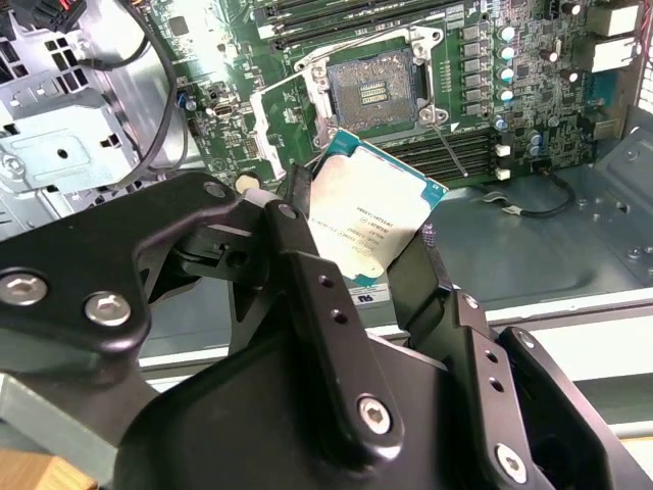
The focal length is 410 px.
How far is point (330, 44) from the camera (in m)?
0.27
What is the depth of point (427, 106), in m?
0.29
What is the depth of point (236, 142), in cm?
31.8
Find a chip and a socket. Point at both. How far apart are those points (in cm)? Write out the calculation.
Chip: at (368, 221), depth ≈ 14.6 cm
Socket: at (372, 88), depth ≈ 28.9 cm
Gap across the image ≈ 10.4 cm
Depth gap = 28.9 - 14.6 = 14.3 cm
Total distance = √(gap across the image² + depth gap²) = √(10.4² + 14.3²) = 17.7 cm
